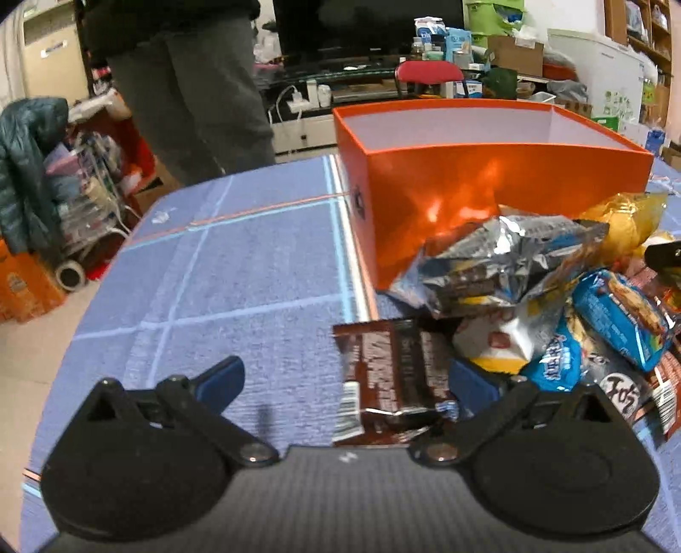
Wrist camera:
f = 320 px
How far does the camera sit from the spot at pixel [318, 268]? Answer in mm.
255 mm

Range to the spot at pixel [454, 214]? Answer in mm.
197 mm

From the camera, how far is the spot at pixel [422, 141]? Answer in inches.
12.6 in

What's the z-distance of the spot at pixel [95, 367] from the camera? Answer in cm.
19.6 cm

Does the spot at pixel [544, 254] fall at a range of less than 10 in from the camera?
yes

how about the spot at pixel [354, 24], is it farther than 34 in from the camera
yes

